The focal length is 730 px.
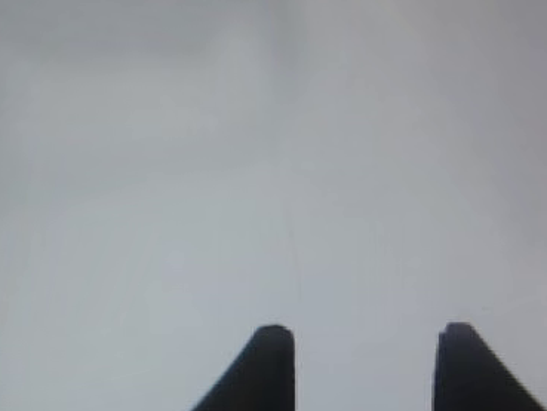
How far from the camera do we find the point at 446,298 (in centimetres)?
34.1

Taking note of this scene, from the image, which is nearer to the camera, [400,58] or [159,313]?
[400,58]

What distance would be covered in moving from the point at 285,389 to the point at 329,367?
0.842 ft

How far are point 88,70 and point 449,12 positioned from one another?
168 millimetres

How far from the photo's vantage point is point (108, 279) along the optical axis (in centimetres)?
36.3

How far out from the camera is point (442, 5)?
31.9 centimetres

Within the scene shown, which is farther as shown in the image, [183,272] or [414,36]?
[183,272]

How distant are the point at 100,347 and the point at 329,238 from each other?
0.410 feet

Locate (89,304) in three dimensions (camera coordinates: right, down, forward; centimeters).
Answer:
(-8.8, 4.8, 36.7)

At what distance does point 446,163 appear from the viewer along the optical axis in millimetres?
330

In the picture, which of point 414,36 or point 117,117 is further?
point 117,117

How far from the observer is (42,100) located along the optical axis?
1.159 feet

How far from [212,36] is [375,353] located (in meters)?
0.168

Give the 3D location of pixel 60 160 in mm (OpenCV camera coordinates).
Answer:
(-99, -21, 357)

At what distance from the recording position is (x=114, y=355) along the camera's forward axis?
36.9cm

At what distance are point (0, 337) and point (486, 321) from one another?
235 mm

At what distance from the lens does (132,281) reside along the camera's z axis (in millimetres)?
361

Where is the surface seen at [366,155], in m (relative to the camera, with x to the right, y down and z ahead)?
(0.043, -0.023, 0.335)

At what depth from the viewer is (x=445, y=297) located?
34.1 centimetres

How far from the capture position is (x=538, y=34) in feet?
1.032

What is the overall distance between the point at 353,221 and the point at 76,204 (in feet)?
0.432
